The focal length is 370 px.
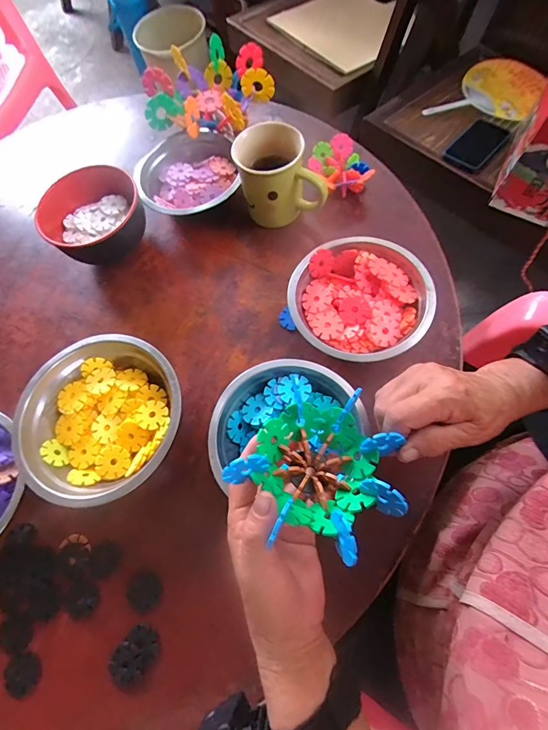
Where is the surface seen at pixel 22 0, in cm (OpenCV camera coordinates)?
(-101.0, -146.8, 149.7)

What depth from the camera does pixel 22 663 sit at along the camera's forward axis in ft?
1.072

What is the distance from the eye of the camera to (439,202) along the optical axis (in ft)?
2.456

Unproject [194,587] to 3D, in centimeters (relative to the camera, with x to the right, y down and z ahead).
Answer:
(-7.4, 20.7, 34.5)

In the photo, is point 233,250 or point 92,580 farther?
point 233,250

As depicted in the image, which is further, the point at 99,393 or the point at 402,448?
the point at 99,393

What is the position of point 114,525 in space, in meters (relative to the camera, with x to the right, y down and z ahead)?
(-0.155, 0.157, 0.362)

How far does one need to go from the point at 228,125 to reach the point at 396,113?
1.469 ft

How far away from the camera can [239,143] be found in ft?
1.323

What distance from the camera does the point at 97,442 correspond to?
0.386 meters

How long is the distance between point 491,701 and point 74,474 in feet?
1.198

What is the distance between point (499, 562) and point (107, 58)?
1.865 metres

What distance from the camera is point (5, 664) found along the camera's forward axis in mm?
328

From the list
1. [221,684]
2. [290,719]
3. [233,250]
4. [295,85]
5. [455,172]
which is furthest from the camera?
[295,85]

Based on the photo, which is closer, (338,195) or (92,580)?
(92,580)

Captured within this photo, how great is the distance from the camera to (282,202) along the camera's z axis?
1.430 feet

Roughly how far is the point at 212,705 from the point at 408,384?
0.307m

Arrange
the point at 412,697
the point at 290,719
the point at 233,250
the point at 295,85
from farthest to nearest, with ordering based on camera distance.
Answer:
the point at 295,85 > the point at 233,250 > the point at 412,697 > the point at 290,719

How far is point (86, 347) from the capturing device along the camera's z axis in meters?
0.386

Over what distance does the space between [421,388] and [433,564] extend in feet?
0.586

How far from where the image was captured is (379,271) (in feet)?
1.289

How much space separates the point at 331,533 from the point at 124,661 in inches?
9.23

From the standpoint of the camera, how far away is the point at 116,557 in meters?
0.353
